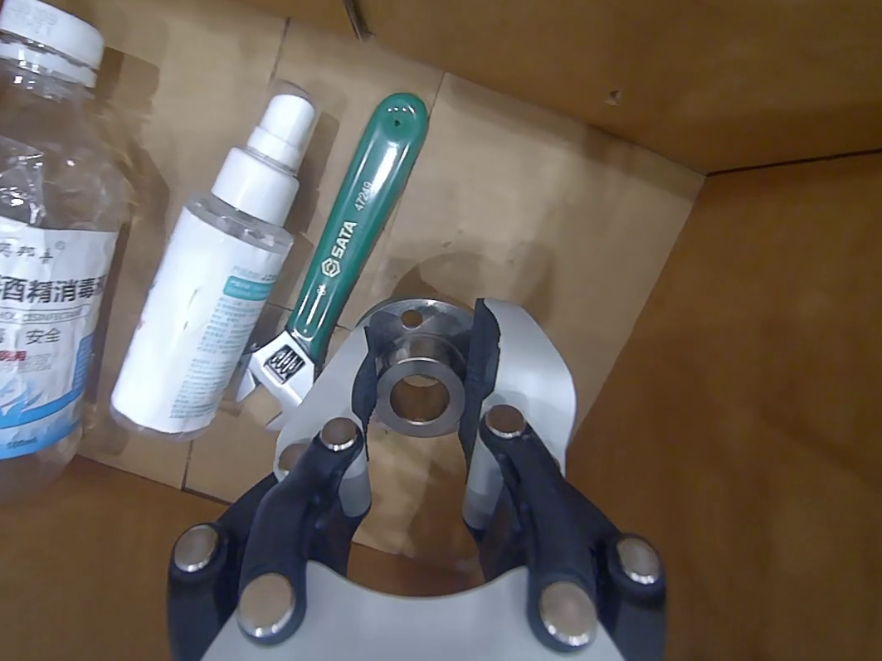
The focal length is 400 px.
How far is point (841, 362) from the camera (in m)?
0.079
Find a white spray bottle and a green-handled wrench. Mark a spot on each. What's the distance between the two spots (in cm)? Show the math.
White spray bottle: at (211, 296), depth: about 13.6 cm
Green-handled wrench: at (358, 221), depth: about 15.5 cm
Gap in the image plane: about 5.7 cm
Depth gap = 15.5 - 13.6 = 1.9 cm
Distance = sqrt(gap in the image plane^2 + depth gap^2) = sqrt(5.7^2 + 1.9^2) = 6.0 cm
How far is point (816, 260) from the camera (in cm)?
9.2
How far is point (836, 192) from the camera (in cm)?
9.1
